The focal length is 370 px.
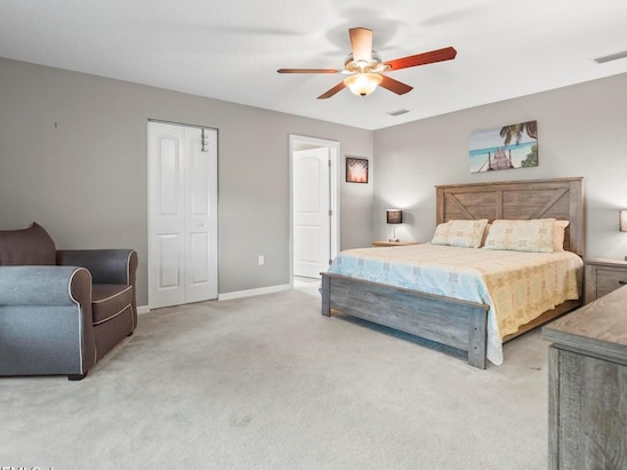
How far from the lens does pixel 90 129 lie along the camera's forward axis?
139 inches

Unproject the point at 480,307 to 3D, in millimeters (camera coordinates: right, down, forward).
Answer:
(1132, 488, 2597)

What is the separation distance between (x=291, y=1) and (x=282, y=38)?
50cm

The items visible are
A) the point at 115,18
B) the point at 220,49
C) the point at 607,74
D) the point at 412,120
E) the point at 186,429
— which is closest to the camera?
the point at 186,429

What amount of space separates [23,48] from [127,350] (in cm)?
263

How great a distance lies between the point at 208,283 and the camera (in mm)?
4390

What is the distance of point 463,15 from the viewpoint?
2581 millimetres

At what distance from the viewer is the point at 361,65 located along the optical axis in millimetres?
2709

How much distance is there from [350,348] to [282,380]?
29.4 inches

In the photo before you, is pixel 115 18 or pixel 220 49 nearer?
pixel 115 18

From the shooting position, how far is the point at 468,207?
494 centimetres

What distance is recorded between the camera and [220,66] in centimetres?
339

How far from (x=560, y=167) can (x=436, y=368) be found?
9.92 ft

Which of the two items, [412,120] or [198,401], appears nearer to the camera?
[198,401]

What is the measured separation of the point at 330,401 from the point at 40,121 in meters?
3.49

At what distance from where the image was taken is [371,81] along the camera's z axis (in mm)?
2820

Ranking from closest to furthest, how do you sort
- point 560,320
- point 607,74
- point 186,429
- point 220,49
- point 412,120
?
point 560,320, point 186,429, point 220,49, point 607,74, point 412,120

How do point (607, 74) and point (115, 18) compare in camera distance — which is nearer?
point (115, 18)

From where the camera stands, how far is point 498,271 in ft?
9.26

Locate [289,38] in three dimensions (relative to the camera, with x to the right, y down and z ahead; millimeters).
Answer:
(-193, -1550, 2848)

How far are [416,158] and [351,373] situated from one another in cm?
395

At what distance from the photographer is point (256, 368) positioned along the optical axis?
249 centimetres

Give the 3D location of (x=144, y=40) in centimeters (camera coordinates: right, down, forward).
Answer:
(-136, -156, 283)
